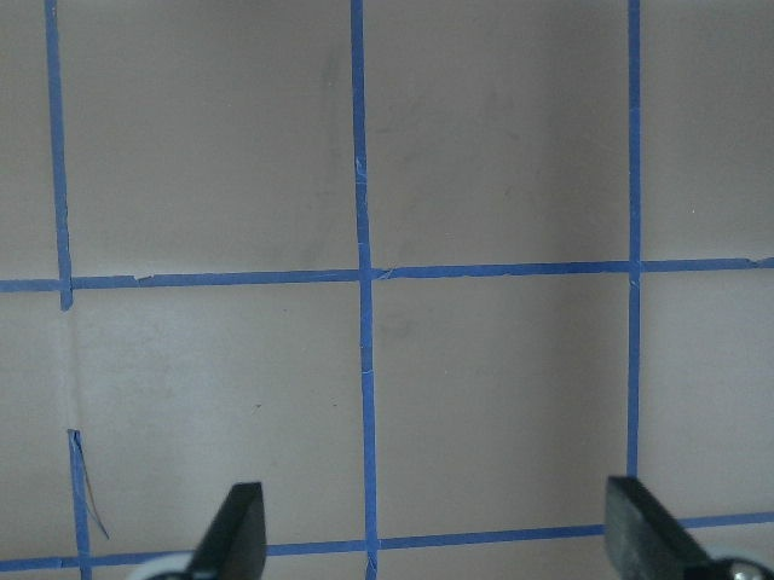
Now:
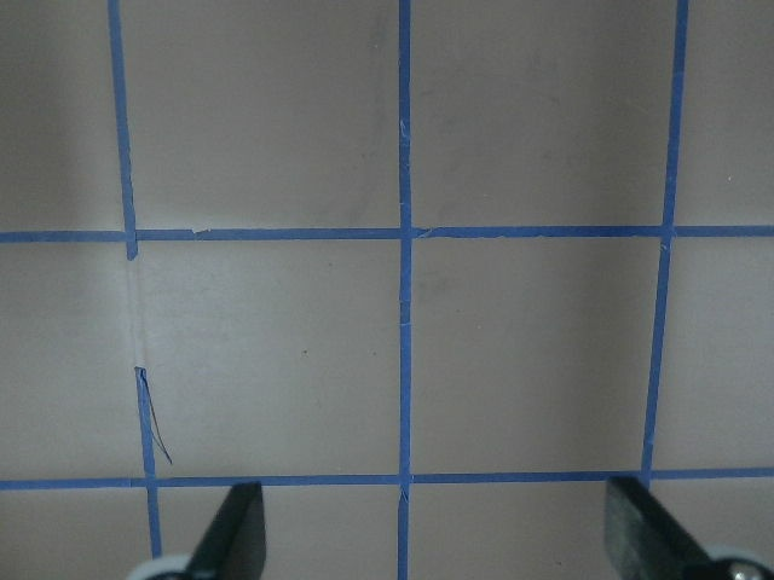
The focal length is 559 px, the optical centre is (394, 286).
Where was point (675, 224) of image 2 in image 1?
[642, 259]
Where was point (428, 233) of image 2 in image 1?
[389, 274]
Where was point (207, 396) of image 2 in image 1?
[149, 460]
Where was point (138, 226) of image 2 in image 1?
[74, 274]
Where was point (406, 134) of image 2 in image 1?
[363, 172]
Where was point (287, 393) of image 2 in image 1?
[239, 453]
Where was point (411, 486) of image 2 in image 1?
[379, 552]
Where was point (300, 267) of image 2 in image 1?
[252, 314]
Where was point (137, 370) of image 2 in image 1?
[70, 433]
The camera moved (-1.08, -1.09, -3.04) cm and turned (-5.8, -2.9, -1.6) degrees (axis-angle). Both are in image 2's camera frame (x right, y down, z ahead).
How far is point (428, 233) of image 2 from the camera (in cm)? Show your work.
Match in image 1: (389, 274)
Lens distortion: small
Without the rotation = (389, 274) rotated by (5.8, 2.9, 1.6) degrees = (419, 217)
Parallax in y = 217 − 233 = -16 px
Pixels from centre = 217 − 286 = -69 px
Depth = (focal length × move down − pixels from centre × move ahead) / parallax = (559 × (-1.09) − (-69) × (-3.04)) / (-16) = (-609.31 − 209.76) / (-16) = -819.07 / (-16) = 51.2 cm
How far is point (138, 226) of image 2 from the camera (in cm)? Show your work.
Match in image 1: (74, 274)
Lens distortion: small
Without the rotation = (74, 274) rotated by (5.8, 2.9, 1.6) degrees = (109, 210)
Parallax in x = 109 − 138 = -29 px
Pixels from centre = 109 − 394 = -285 px
Depth = (focal length × move right − pixels from centre × move ahead) / parallax = (559 × (-1.08) − (-285) × (-3.04)) / (-29) = (-603.72 − 866.4) / (-29) = -1470.12 / (-29) = 50.7 cm
